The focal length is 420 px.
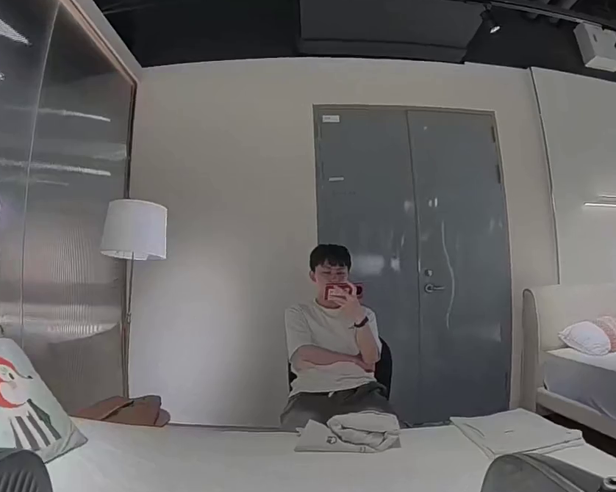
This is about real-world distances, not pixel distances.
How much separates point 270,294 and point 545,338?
6.492 feet

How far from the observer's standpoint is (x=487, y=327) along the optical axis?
2.875 meters

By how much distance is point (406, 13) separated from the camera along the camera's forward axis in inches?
100.83

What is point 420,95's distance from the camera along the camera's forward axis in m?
3.063

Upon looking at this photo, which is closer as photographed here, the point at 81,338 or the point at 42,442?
the point at 42,442

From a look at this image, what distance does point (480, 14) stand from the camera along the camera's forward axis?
2.482 metres

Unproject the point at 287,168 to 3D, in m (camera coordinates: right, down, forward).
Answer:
(-0.141, -0.557, 2.960)

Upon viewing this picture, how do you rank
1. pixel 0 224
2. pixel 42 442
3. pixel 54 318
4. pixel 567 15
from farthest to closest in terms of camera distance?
pixel 567 15
pixel 54 318
pixel 0 224
pixel 42 442

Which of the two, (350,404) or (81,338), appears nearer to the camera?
(350,404)

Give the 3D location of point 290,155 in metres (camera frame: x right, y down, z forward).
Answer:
(-0.120, -0.657, 2.973)

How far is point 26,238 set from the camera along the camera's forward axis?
1.635m

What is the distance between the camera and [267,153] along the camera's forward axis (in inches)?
116.88

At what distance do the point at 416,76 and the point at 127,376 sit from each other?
10.272ft

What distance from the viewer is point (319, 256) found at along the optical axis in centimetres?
197.5

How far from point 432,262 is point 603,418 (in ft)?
5.136

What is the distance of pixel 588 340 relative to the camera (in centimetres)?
233.9

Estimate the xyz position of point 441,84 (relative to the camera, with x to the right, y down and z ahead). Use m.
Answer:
(1.073, -1.286, 3.082)

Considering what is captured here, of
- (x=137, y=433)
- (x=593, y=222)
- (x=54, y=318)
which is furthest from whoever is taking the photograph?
(x=593, y=222)

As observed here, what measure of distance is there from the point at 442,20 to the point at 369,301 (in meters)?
2.071

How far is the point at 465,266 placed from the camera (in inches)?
114.98

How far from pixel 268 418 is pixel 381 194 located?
176.8cm

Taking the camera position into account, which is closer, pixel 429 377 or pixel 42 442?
pixel 42 442

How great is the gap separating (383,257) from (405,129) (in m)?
0.982
